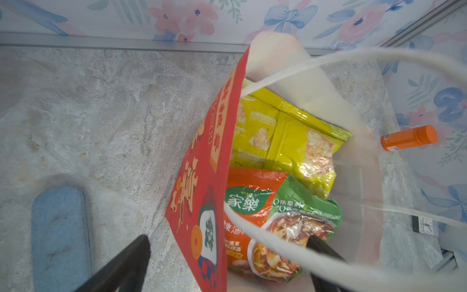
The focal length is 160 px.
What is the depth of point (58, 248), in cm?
23.4
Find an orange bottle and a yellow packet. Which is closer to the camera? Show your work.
Orange bottle: pixel (416, 137), depth ≈ 47.6 cm
Yellow packet: pixel (302, 149), depth ≈ 14.8 cm
Depths: 14.8 < 47.6
Closer to the camera: yellow packet
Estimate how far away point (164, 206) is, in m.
0.318
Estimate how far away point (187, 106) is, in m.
0.368
